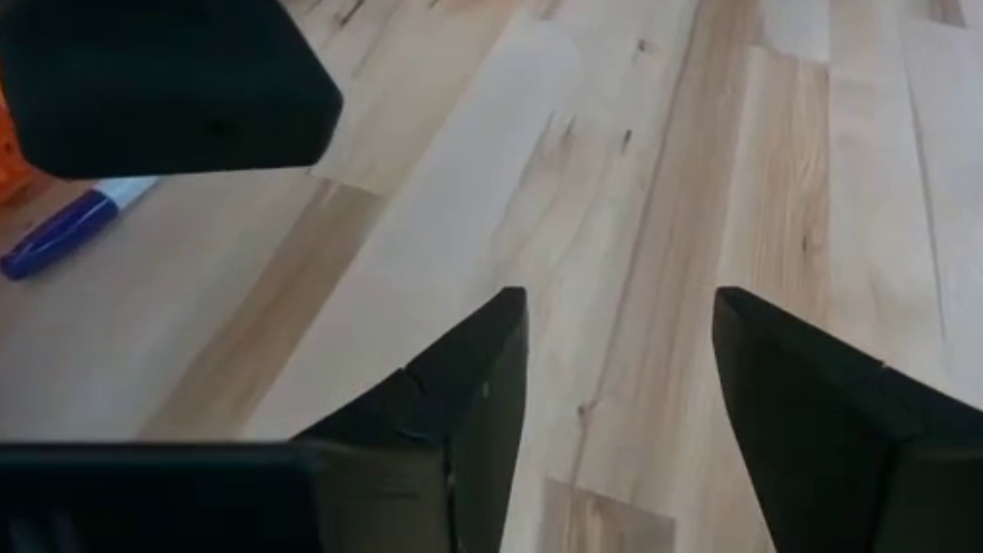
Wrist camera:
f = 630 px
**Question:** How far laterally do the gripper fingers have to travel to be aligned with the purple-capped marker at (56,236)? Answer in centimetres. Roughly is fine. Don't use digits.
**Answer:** left nineteen centimetres

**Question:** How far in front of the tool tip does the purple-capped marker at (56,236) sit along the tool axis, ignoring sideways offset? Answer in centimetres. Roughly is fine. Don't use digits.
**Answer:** ten centimetres

